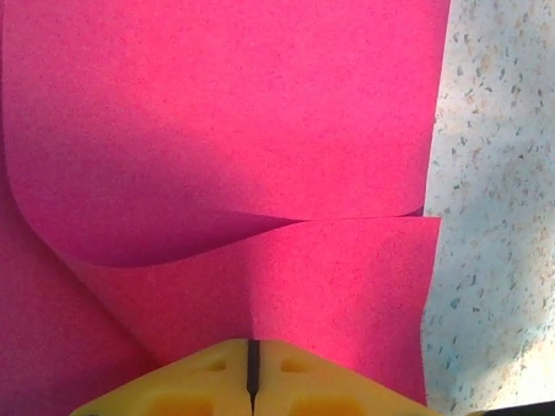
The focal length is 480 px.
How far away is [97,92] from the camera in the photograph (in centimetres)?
7.0

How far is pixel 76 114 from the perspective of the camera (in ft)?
0.224

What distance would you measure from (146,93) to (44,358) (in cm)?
4.4

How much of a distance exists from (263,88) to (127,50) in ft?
0.086

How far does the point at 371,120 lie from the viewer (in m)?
0.106

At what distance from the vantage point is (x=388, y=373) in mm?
124

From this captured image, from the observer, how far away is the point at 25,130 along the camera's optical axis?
0.212 ft

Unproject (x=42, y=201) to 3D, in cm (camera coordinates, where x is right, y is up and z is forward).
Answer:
(-3.4, 0.1, 6.8)

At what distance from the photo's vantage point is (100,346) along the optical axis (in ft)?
0.253

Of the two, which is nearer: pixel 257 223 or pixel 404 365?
pixel 257 223

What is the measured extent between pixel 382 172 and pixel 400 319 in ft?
0.129

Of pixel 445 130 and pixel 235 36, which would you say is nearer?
pixel 235 36

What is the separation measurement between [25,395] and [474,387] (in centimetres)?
13.5

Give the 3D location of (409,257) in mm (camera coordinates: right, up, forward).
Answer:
(33, -12, 122)

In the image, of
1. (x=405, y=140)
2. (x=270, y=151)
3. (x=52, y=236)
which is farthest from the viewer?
(x=405, y=140)

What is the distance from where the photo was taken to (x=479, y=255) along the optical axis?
0.144 metres

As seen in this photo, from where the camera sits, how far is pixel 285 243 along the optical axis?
9.6 cm

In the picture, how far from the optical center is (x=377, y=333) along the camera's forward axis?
0.119 meters

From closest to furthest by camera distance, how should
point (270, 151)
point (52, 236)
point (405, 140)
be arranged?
point (52, 236)
point (270, 151)
point (405, 140)

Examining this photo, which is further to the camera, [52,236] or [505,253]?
[505,253]

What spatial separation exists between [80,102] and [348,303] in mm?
72

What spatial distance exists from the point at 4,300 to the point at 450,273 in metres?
0.112

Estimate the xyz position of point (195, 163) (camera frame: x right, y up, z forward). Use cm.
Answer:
(-1.4, 0.8, 8.2)
